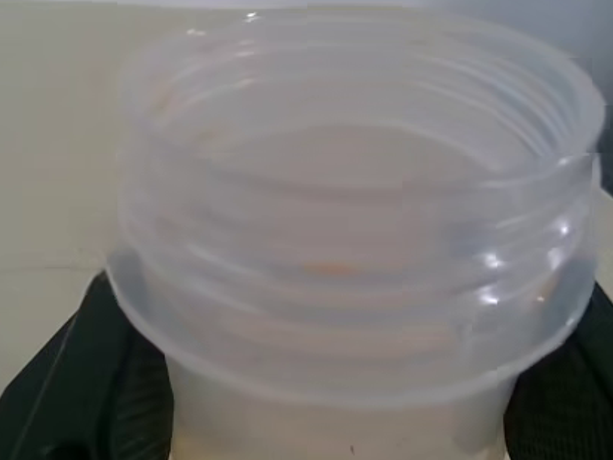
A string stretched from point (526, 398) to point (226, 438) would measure 3.8 cm.
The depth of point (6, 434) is 5.9 cm.
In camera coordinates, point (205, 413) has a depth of 7.2 cm.
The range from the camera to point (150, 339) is 6.7 cm.
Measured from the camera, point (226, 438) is 7.4 cm away.
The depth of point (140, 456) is 6.5 cm.
